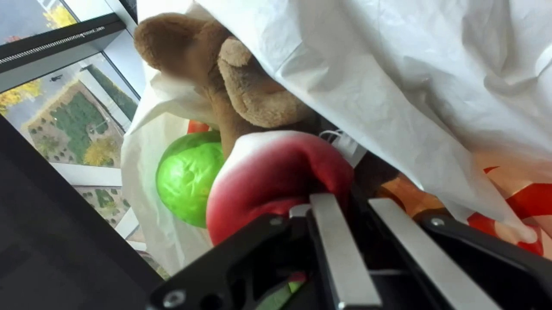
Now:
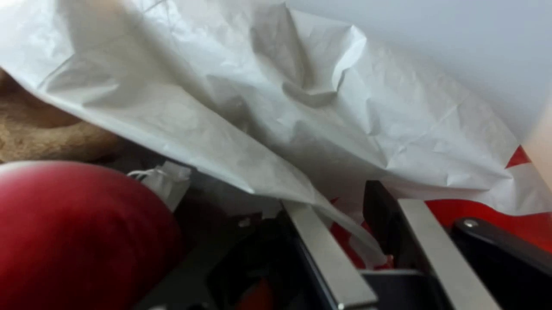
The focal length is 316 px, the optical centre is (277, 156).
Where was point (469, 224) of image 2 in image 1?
on the gripper
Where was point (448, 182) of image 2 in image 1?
out of view
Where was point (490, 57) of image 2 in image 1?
out of view
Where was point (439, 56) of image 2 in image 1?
out of view
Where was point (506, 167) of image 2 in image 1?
out of view
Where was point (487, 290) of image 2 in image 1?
on the gripper
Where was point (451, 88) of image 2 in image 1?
out of view
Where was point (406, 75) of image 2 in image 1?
out of view
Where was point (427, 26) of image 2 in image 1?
out of view
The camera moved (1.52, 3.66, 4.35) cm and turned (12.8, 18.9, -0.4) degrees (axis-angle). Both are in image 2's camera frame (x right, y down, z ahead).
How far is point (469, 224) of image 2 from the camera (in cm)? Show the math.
Match in image 1: it moves with the camera, so can't triangulate
Depth ≈ 12.0 cm
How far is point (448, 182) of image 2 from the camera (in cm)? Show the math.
Match in image 1: out of view, so can't triangulate
Depth ≈ 13.9 cm
